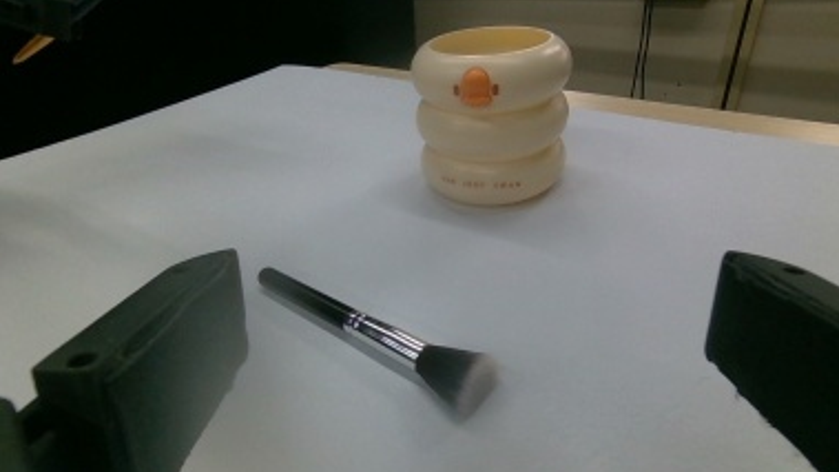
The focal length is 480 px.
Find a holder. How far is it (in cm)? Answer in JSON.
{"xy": [490, 114], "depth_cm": 28.6}
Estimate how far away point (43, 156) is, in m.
0.489
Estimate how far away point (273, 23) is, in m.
1.011
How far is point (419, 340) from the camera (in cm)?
21.7
